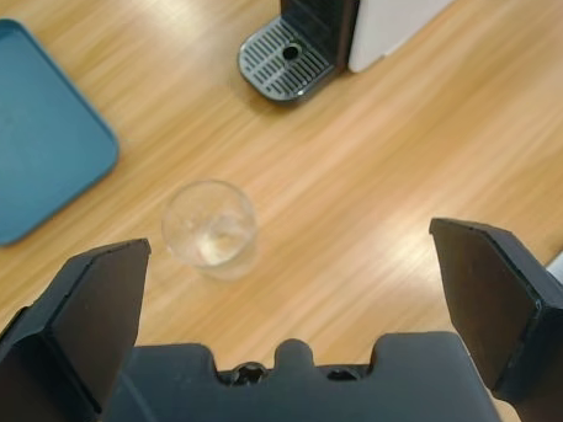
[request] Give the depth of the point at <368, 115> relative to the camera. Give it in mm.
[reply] Roughly 400 mm from the viewpoint.
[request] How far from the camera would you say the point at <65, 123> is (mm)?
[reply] It's 411 mm away.
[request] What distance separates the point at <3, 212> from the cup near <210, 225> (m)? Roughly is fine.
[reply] Looks like 0.21 m.
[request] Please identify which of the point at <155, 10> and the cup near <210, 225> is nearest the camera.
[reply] It's the cup near <210, 225>.
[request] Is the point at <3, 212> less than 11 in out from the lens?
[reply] nope
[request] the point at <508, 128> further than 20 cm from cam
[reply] yep
